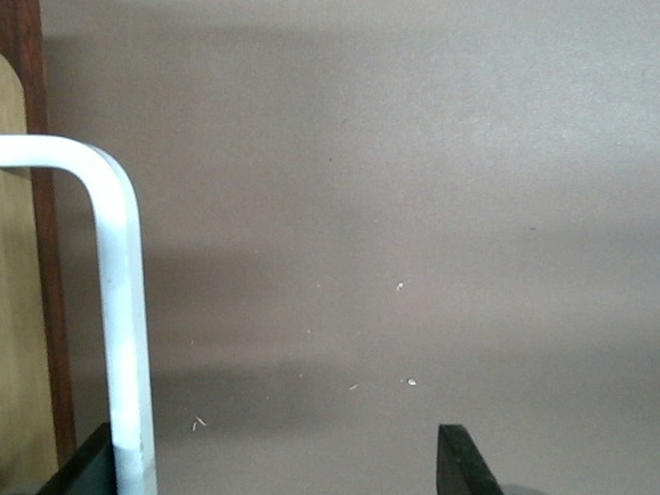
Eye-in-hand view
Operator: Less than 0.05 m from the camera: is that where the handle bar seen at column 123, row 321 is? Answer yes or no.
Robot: no
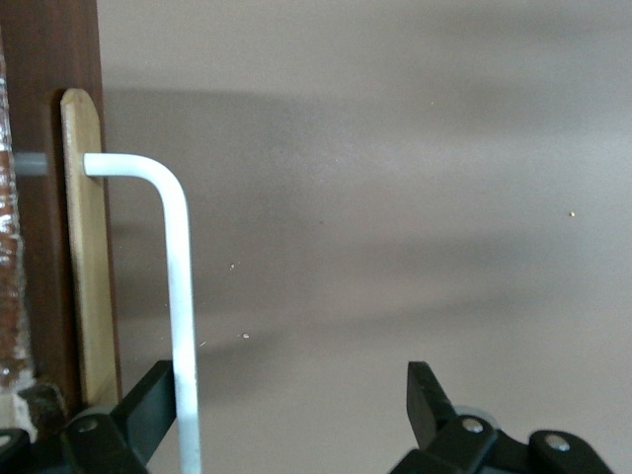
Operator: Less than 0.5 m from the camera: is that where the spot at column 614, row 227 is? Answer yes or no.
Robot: yes
